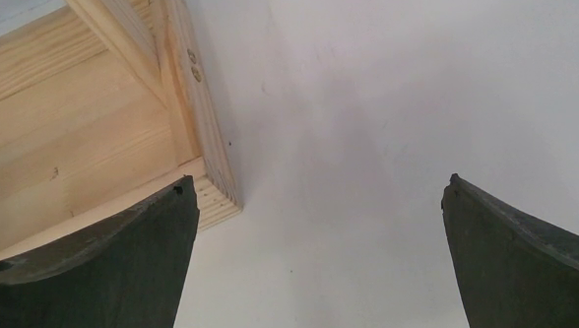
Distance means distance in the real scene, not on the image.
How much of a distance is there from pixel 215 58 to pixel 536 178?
261mm

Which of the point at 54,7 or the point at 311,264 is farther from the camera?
the point at 54,7

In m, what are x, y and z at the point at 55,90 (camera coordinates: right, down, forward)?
(-0.212, -0.068, 0.401)

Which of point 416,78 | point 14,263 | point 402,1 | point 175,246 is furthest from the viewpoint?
point 402,1

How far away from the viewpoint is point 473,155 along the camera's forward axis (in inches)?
9.86

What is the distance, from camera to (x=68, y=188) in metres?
0.33

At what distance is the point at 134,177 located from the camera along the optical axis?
1.049 feet

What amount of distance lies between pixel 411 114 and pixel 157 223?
20.5 cm

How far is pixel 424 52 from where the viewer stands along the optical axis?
0.30 metres

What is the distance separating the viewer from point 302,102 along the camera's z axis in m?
0.31

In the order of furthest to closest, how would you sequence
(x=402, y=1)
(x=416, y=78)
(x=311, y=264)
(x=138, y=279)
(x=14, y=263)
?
(x=402, y=1) > (x=416, y=78) > (x=311, y=264) > (x=138, y=279) > (x=14, y=263)

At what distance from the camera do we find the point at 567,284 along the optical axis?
7.2cm

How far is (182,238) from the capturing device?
0.443 feet

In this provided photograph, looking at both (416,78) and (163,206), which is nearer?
(163,206)

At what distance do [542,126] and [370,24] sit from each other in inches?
5.95

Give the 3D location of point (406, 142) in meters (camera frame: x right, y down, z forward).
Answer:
(0.076, -0.014, 0.269)

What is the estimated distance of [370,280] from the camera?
0.774 feet

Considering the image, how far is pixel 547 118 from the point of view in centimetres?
24.6

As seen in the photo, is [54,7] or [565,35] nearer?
[565,35]

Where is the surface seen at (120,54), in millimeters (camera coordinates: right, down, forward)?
(-107, -70, 275)

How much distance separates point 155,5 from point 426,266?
0.28 m

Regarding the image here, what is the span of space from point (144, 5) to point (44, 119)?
0.432ft

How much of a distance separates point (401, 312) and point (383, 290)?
0.048 ft
